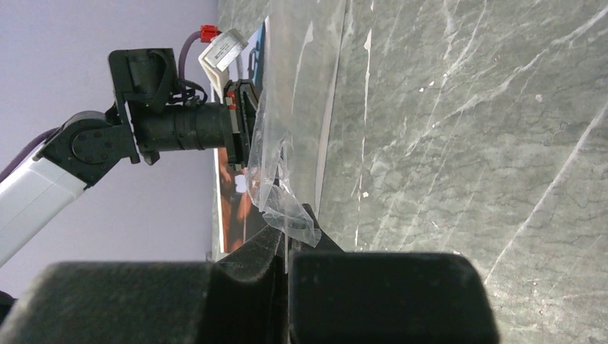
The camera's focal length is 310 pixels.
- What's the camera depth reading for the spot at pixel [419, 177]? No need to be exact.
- I'd say 28 cm.
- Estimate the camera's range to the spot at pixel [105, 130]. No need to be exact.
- Roughly 32 cm.
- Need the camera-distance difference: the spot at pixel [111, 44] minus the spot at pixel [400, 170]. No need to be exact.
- 32 cm more distance.
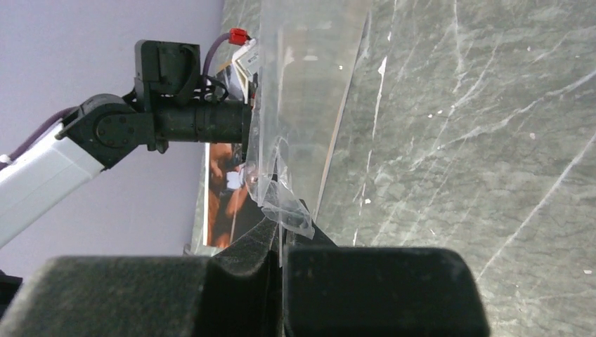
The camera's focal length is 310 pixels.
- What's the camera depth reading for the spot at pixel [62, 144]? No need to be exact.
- I'd say 30 cm.
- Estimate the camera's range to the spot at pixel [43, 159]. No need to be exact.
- Roughly 30 cm.
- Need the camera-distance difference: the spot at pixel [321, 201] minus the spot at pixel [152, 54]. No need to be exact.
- 10 cm more distance.
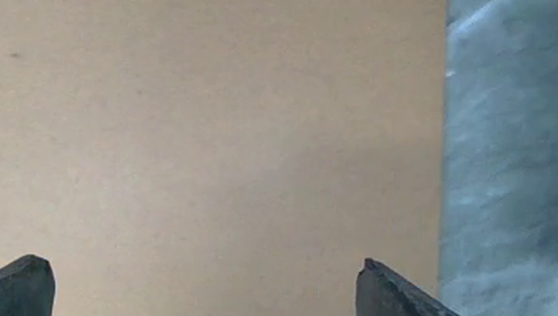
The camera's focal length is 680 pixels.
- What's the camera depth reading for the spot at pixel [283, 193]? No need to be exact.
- I'd say 27 cm.
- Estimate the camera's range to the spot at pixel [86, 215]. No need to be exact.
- Roughly 27 cm.
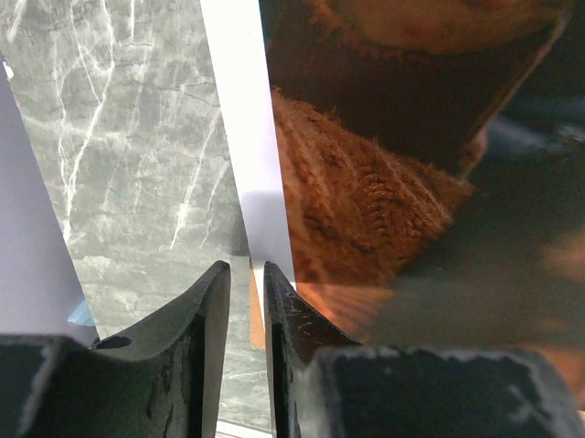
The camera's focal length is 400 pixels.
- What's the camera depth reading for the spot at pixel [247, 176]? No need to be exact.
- I'd say 14 cm.
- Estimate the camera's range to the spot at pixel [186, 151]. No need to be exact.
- Roughly 14 cm.
